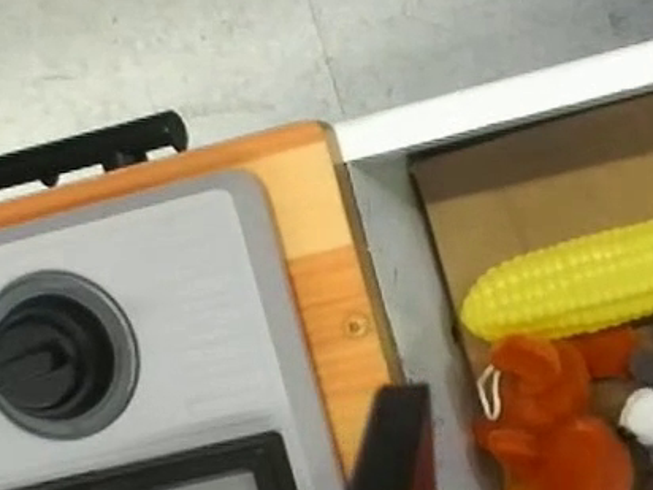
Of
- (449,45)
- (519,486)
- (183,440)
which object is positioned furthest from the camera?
(449,45)

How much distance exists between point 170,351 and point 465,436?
11.3cm

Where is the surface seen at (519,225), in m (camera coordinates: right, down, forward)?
(0.071, -0.007, 0.428)

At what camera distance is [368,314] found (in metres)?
0.346

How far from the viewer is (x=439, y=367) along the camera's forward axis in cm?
39.9

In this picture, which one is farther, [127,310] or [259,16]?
[259,16]

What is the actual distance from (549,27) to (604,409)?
0.506 metres

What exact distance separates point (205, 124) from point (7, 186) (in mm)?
506

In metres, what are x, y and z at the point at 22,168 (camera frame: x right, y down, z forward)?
(-0.106, -0.027, 0.451)

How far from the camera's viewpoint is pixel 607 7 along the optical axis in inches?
33.45

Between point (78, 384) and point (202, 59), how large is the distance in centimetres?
62.7

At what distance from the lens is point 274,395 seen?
338 mm

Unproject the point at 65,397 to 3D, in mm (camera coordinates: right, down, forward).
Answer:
(-71, 43, 346)

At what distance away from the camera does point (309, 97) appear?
36.55 inches

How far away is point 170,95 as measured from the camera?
95.8 cm

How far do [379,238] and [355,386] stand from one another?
0.170 ft

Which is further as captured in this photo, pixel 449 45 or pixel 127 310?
pixel 449 45

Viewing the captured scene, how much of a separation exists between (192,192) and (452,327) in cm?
12.4

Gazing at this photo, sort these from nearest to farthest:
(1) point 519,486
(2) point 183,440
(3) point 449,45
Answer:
(2) point 183,440 → (1) point 519,486 → (3) point 449,45

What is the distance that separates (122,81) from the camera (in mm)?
965

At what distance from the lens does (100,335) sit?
0.348 metres

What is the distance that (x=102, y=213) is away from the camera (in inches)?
13.88
